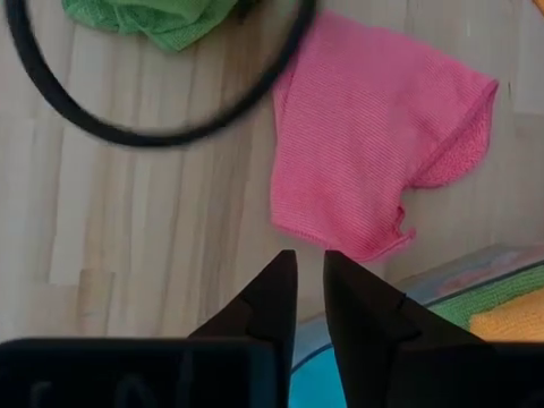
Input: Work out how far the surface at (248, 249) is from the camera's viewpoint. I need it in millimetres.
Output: around 279 millimetres
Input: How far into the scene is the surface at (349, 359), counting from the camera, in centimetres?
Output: around 8.1 centimetres
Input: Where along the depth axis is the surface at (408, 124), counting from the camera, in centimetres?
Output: around 26.1 centimetres
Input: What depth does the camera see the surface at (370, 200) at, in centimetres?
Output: around 24.4 centimetres
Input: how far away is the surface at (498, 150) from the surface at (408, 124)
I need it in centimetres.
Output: around 8.2 centimetres
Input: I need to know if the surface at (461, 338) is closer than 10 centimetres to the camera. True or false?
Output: true
